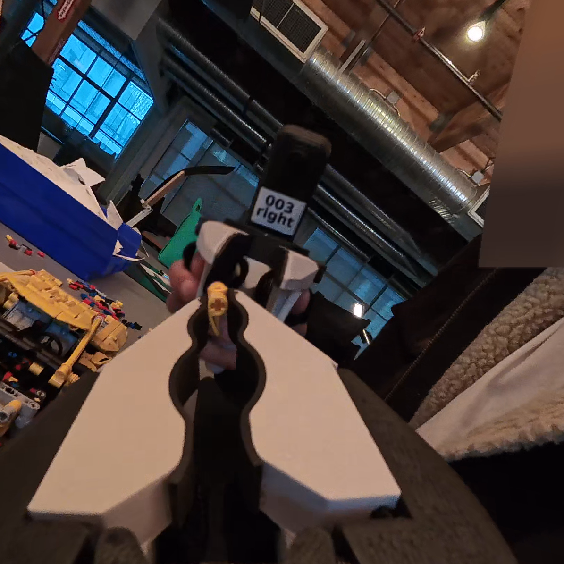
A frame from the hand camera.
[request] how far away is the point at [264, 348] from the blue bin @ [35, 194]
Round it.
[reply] ~61 centimetres
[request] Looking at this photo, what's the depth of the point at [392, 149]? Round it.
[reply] ~398 centimetres
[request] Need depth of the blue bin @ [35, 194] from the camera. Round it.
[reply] ~56 centimetres
